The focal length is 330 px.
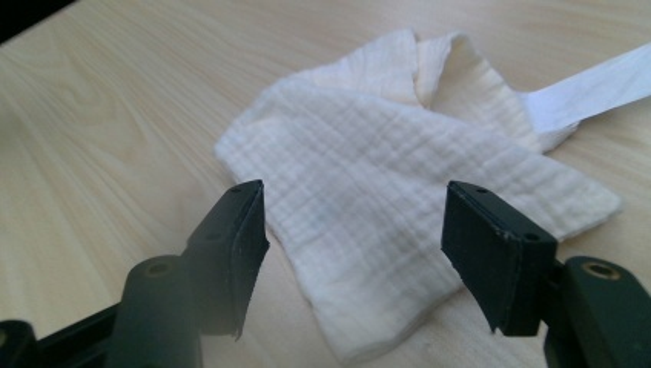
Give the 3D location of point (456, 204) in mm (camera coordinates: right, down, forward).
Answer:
(36, 6, 92)

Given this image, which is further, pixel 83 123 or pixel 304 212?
pixel 83 123

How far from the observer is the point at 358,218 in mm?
176

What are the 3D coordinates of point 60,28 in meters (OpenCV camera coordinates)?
(-0.293, -0.173, 0.368)

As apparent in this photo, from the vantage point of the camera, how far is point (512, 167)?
16.5 cm

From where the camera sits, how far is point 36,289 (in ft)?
0.624

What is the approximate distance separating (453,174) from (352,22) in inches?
6.52

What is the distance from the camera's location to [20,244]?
0.211m

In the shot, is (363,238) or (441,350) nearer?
(441,350)

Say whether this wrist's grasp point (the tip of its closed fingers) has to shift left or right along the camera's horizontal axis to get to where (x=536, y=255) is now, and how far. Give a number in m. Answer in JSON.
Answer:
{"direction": "right", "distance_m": 0.033}

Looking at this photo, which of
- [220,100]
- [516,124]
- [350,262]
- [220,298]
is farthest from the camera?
[220,100]

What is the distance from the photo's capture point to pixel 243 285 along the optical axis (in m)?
0.078

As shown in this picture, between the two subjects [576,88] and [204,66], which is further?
[204,66]

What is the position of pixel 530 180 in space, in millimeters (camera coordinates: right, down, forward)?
(104, -2, 168)

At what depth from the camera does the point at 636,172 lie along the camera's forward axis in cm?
16.3

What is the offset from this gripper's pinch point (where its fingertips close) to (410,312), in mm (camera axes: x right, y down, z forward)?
(29, 51, 36)

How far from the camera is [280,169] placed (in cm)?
19.7

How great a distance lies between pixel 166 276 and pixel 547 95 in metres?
0.220

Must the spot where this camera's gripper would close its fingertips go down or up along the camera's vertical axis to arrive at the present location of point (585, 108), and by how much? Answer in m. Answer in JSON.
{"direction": "up", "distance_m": 0.049}

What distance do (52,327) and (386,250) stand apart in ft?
0.589

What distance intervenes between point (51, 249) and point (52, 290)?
3.0 cm

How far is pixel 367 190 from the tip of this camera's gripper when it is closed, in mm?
70

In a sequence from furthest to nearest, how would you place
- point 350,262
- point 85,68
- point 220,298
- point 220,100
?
point 85,68 → point 220,100 → point 350,262 → point 220,298

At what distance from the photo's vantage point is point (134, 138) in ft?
0.796

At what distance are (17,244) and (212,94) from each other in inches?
6.26

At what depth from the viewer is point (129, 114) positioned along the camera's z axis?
25.9cm

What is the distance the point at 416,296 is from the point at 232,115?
0.169 meters
